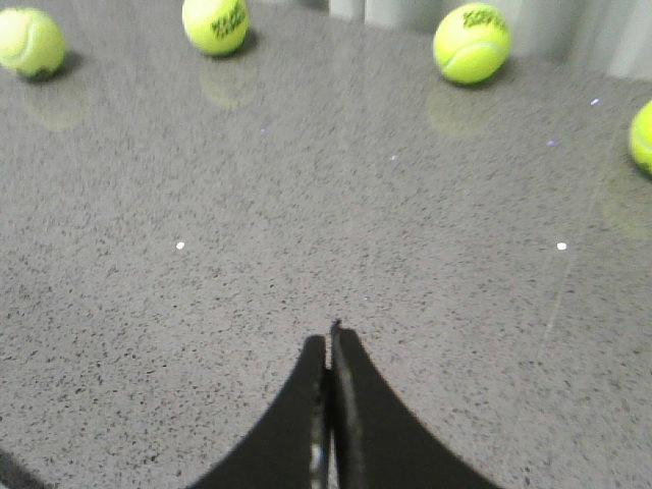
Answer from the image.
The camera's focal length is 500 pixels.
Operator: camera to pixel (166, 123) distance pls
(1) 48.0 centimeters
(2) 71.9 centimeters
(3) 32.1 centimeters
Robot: 1
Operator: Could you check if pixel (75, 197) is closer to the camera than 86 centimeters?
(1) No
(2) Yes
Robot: 2
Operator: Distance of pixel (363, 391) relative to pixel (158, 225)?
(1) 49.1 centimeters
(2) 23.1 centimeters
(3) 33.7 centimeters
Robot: 3
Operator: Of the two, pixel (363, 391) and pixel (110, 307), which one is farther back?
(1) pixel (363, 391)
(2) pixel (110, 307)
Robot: 2
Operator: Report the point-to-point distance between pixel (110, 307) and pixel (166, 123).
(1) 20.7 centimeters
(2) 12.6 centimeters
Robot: 1
